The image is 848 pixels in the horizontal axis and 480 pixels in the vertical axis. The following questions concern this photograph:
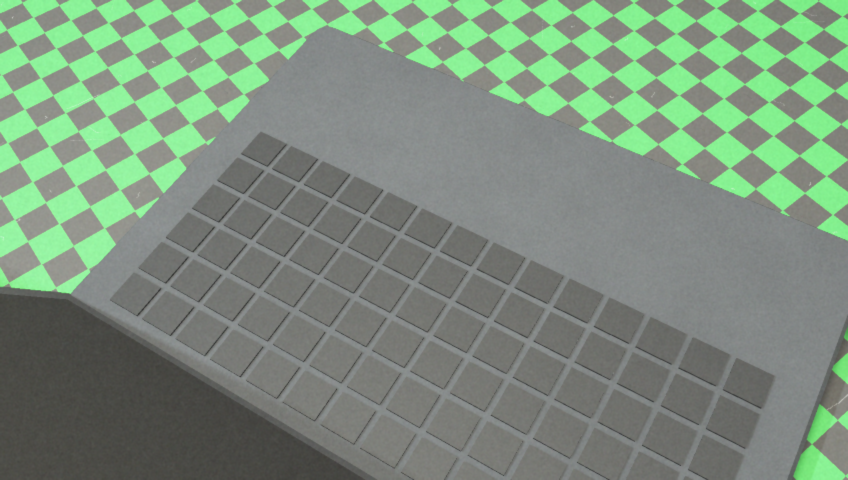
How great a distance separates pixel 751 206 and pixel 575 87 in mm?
114

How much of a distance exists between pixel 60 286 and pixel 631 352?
0.26 m

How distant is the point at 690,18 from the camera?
18.49 inches

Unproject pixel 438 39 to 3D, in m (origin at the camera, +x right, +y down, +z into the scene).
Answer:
(0.008, -0.113, 0.467)

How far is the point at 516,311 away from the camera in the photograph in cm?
35.7

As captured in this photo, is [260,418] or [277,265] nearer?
[260,418]

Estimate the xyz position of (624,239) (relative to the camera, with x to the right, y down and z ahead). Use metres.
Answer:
(0.091, 0.000, 0.377)

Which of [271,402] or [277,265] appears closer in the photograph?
[271,402]

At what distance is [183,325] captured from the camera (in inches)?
14.16

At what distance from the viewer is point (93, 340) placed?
0.32 meters

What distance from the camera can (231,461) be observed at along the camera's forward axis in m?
0.27

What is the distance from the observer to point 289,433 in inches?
12.78

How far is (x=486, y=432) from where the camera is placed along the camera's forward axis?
1.078 feet

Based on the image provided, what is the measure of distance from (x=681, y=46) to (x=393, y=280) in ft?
0.72

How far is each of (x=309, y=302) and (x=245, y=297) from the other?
29 millimetres

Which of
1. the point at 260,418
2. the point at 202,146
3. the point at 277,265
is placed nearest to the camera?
the point at 260,418

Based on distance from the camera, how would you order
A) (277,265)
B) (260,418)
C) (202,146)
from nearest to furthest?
(260,418) < (277,265) < (202,146)

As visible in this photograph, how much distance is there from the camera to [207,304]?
0.36 metres

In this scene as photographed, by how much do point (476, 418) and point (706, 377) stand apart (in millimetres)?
96

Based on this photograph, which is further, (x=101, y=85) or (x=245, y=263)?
(x=101, y=85)

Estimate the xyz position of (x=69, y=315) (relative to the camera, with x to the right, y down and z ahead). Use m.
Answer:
(-0.144, 0.031, 0.337)

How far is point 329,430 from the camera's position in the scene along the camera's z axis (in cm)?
33.2

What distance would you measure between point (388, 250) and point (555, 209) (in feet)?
0.26
